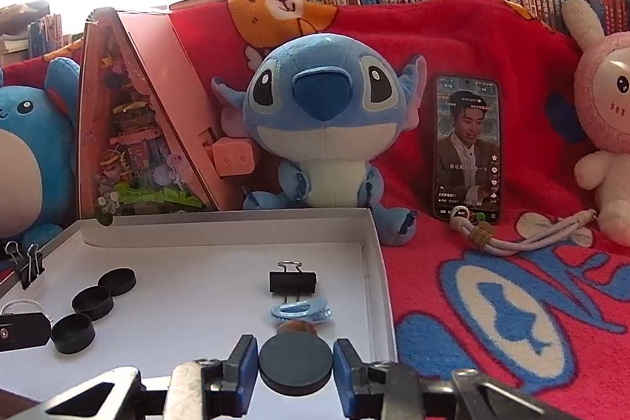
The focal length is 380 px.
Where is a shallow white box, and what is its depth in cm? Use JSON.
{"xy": [200, 293], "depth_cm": 29.1}
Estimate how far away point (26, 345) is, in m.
0.15
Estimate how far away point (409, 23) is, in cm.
37.3
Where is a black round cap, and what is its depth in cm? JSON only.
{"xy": [294, 360], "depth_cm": 13.4}
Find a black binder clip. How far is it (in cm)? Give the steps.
Position in the image: (286, 281)
Edge pixels: (269, 281), (316, 281)
Size in the image = 316 - 269 = 47 px
Physical size ≈ 3.4 cm
Depth = focal length × physical size / size in the image = 380 × 3.4 / 47 = 27.5 cm
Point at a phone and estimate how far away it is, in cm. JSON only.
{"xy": [468, 138], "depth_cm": 37.1}
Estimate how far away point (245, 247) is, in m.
0.35
